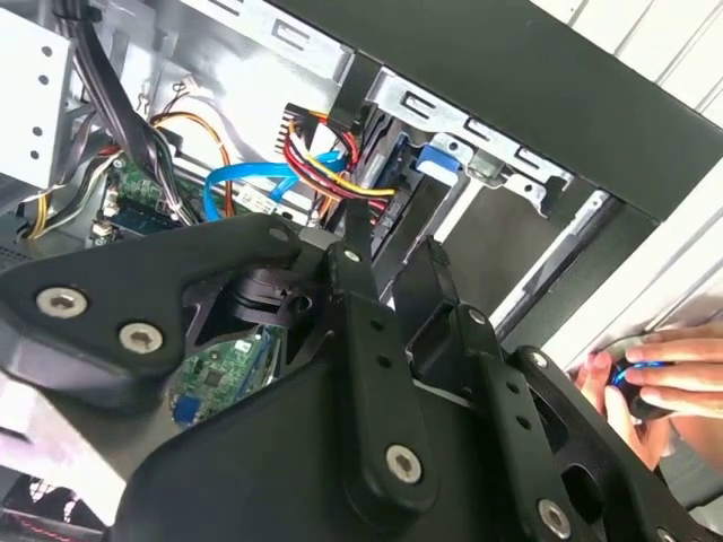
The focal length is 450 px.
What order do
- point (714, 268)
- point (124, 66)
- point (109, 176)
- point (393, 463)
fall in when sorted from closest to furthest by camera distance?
point (393, 463) < point (124, 66) < point (109, 176) < point (714, 268)

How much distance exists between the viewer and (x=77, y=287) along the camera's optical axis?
6.8cm

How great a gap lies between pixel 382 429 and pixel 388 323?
0.095ft

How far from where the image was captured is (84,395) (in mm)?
62

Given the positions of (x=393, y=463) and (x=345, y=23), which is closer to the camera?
(x=393, y=463)

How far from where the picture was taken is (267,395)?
0.072 m

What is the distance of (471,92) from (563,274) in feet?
0.274

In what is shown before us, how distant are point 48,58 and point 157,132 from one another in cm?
9.5

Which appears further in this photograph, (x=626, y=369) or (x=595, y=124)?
(x=626, y=369)

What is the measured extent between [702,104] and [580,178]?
23.3 centimetres

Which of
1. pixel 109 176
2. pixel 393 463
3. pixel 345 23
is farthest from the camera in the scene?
pixel 109 176

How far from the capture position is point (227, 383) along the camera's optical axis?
437mm

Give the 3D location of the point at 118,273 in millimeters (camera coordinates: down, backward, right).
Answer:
(1, -74, -40)

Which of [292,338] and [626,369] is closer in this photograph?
[292,338]

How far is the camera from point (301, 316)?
0.361 ft

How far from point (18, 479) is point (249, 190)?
28.0 centimetres

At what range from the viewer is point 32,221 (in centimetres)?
35.3

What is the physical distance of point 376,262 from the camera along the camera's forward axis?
20.4 cm

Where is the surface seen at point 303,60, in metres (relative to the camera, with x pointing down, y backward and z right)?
(-0.068, -0.145, -0.018)

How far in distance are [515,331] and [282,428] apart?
0.152 metres

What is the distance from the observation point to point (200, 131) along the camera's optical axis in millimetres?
315

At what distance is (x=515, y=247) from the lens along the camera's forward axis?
22.3cm

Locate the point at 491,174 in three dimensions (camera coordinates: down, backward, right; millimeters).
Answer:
(-38, -181, 54)
